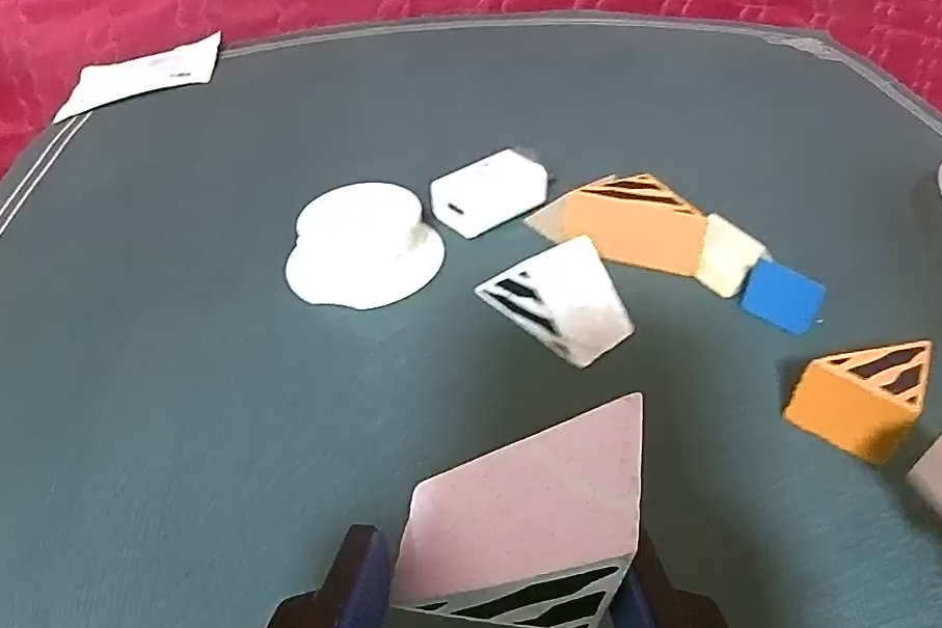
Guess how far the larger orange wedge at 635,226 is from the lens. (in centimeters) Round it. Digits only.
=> 25
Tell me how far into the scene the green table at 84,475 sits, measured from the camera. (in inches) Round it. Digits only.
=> 7
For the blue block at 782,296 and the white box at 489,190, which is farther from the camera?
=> white box
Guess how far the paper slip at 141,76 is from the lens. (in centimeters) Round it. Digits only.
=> 44
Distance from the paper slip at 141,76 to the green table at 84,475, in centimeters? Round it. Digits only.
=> 42
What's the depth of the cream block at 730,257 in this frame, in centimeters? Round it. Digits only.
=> 25
